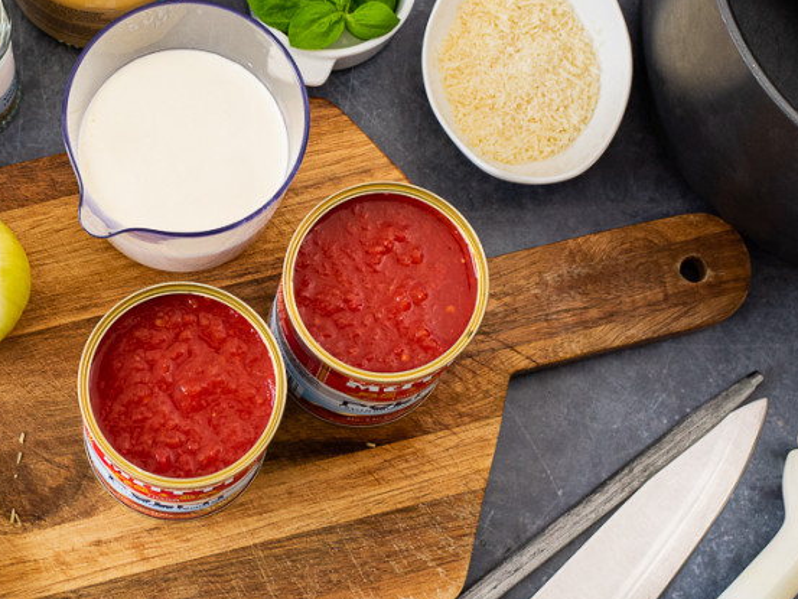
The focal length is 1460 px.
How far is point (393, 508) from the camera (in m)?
0.59
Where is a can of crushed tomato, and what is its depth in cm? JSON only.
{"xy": [375, 302], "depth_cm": 54.9}
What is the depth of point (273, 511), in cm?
58.7
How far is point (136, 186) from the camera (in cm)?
57.9
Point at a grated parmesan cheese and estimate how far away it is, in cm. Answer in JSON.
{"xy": [518, 70], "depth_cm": 64.2}
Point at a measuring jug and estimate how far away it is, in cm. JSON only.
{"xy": [201, 38], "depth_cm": 59.7}
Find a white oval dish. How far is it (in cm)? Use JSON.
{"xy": [588, 9], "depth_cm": 64.6}
